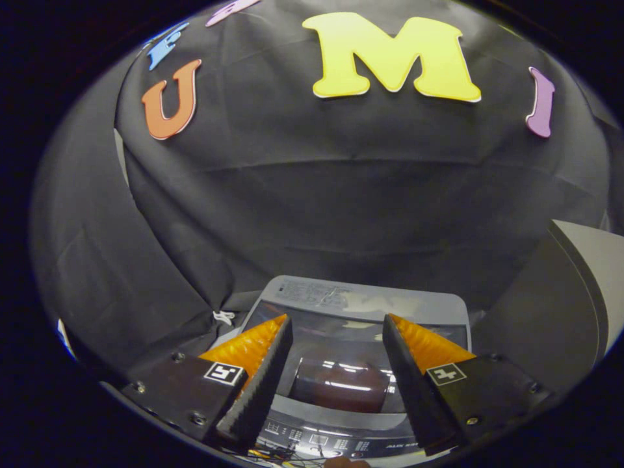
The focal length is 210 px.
Work out how far point [461, 175] is from the camera's viewpoint.

39.2 centimeters

Which is the closer of the two, point [358, 145] or point [347, 189]?

point [358, 145]

Is it point [187, 174] or point [471, 236] that's farther from the camera?

point [187, 174]

